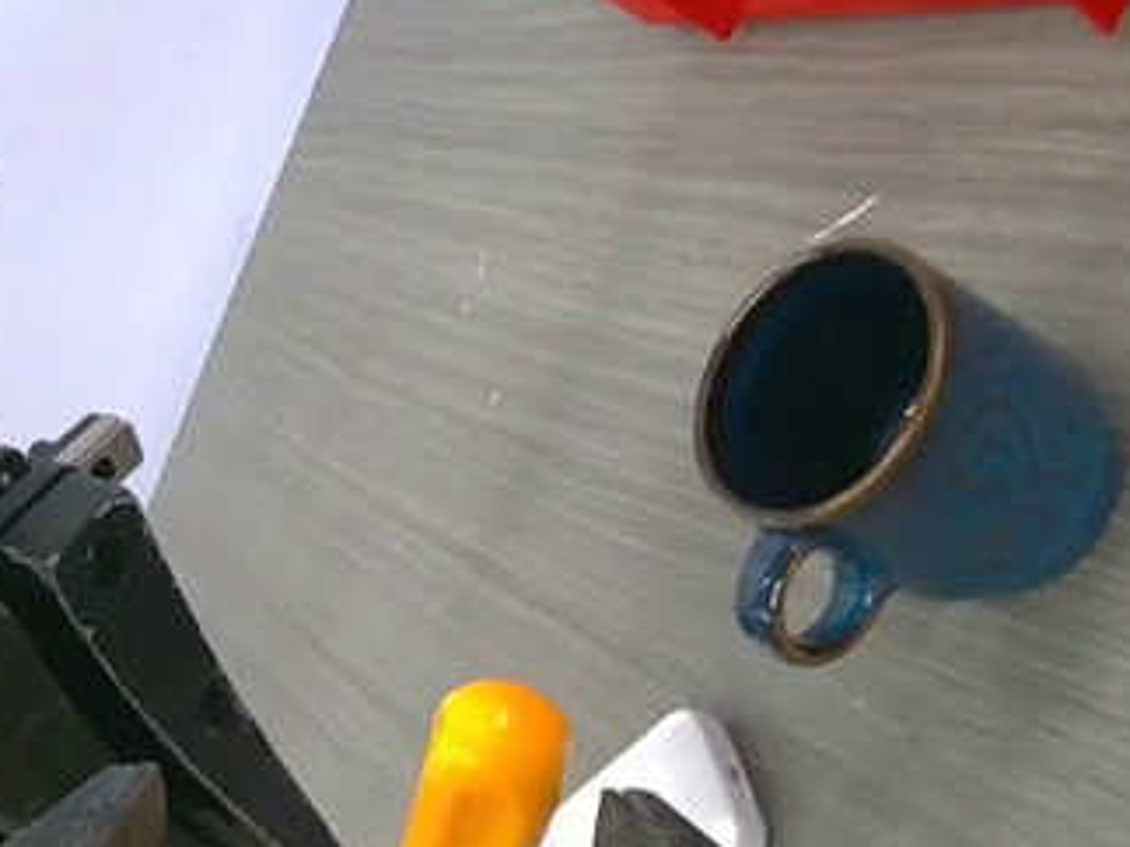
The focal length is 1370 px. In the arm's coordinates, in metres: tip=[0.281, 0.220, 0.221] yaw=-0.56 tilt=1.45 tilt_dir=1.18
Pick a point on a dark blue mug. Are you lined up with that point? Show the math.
Dark blue mug: at (911, 439)
Where the gripper would land if it went straight down: (460, 817)
Offset right in the image ~ 0.001 m
Offset up in the image ~ 0.101 m
Image right, in the arm's axes = (cos(yaw), sin(yaw)) = (cos(-0.56), sin(-0.56)) = (0.847, -0.531)
Image up, in the arm's axes = (-sin(yaw), cos(yaw)) = (0.531, 0.847)
Move = offset right * image right + offset up * image up = 0.001 * (0.847, -0.531) + 0.101 * (0.531, 0.847) = (0.054, 0.085) m
Target = tip + move = (0.281, 0.220) + (0.054, 0.085) = (0.335, 0.305) m
Distance to move = sqrt(0.054**2 + 0.085**2) = 0.101 m
Lined up (within 0.02 m)? 0.101 >= 0.02, so no
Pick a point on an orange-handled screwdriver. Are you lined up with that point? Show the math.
Orange-handled screwdriver: at (491, 771)
Where the gripper would land if it went straight down: (460, 817)
Offset right in the image ~ 0.007 m
Offset up in the image ~ 0.003 m
Image right, in the arm's axes = (cos(yaw), sin(yaw)) = (cos(-0.56), sin(-0.56)) = (0.847, -0.531)
Image up, in the arm's axes = (-sin(yaw), cos(yaw)) = (0.531, 0.847)
Move = offset right * image right + offset up * image up = 0.007 * (0.847, -0.531) + 0.003 * (0.531, 0.847) = (0.008, -0.001) m
Target = tip + move = (0.281, 0.220) + (0.008, -0.001) = (0.289, 0.219) m
Distance to move = sqrt(0.008**2 + (-0.001)**2) = 0.008 m
Lined up (within 0.02 m)? 0.008 < 0.02, so yes
